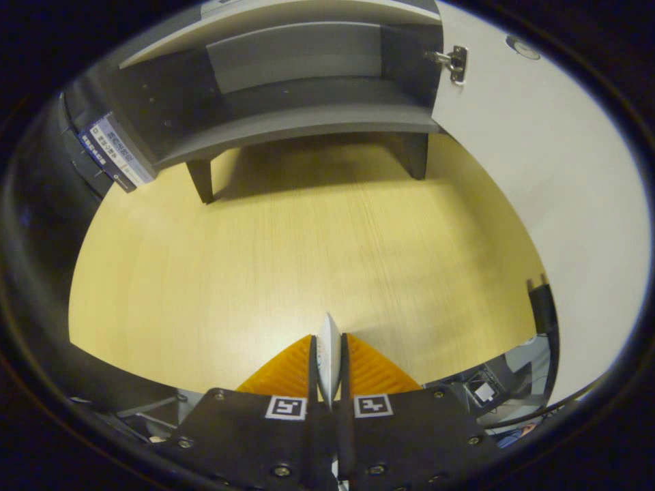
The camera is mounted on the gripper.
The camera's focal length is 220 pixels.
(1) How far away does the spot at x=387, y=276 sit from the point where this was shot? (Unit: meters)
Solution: The spot at x=387, y=276 sits about 0.247 meters away.
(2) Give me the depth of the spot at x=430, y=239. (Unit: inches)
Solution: I'd say 10.7 inches.
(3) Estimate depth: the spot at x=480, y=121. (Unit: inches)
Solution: The spot at x=480, y=121 sits about 4.8 inches away.
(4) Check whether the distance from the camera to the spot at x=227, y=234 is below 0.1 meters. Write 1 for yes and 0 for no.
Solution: 0
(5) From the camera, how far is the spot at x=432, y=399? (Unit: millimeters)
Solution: Roughly 61 millimeters.
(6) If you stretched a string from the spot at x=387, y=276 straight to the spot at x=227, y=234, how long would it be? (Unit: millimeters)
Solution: 214 millimeters
